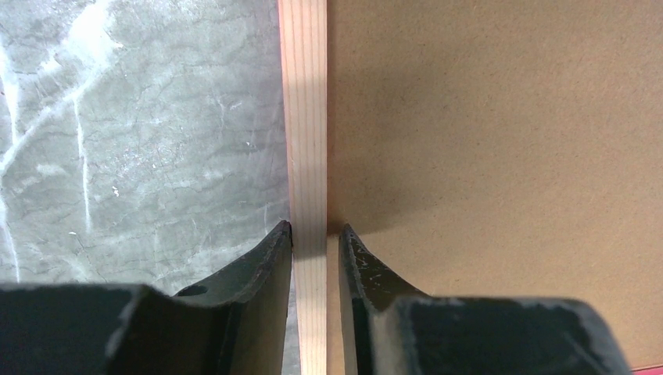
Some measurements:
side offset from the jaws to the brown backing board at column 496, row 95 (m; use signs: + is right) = 0.07
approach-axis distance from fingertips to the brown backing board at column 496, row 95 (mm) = 33
